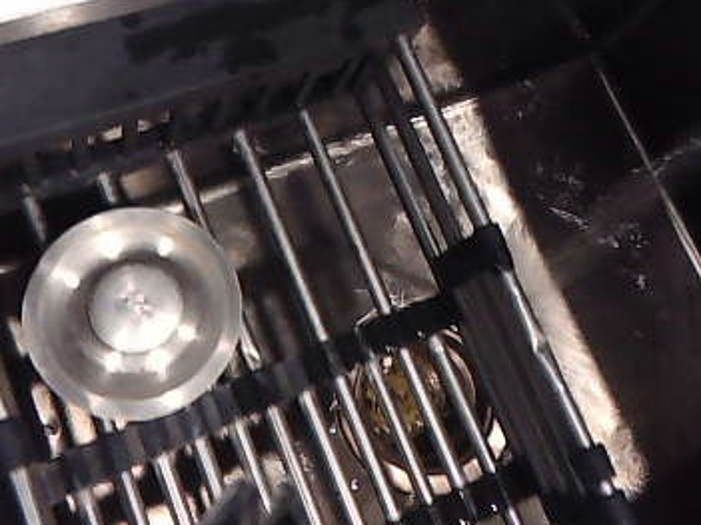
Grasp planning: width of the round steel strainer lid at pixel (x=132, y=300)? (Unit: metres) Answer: about 0.085m
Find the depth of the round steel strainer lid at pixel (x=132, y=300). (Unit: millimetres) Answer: about 363mm
